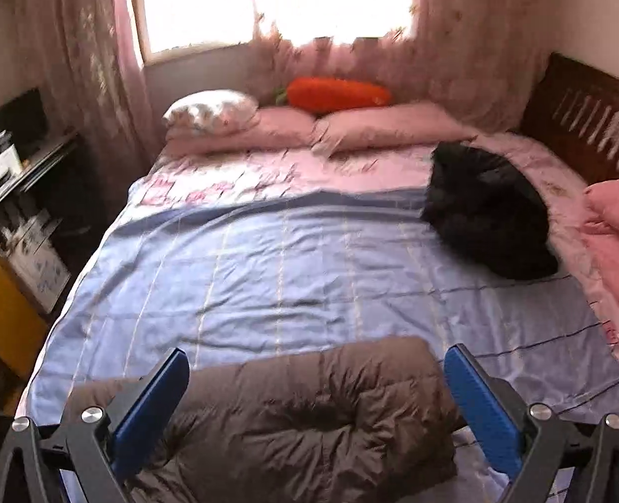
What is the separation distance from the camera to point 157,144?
1561mm

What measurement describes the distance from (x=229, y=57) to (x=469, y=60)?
1226 millimetres

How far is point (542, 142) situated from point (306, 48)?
1.35 meters

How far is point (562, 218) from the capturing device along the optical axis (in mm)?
749

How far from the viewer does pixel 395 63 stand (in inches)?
50.21

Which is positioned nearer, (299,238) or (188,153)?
(299,238)

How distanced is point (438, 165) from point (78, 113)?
74.64 inches

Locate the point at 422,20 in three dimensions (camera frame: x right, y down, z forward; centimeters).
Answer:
(53.8, -113.6, 110.9)

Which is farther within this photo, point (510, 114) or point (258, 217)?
point (510, 114)

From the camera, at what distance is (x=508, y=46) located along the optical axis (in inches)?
42.71

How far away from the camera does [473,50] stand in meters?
1.16

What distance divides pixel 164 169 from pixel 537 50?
2.00 meters

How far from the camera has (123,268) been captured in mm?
714

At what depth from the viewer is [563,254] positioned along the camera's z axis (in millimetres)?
630

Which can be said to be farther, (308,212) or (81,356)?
(308,212)

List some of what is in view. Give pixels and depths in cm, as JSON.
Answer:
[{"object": "folded brown puffer jacket", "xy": [293, 440], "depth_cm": 30.2}]

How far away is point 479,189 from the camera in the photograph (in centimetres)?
60.5

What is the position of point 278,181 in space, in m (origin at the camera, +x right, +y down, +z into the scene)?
(-0.103, -0.236, 1.010)
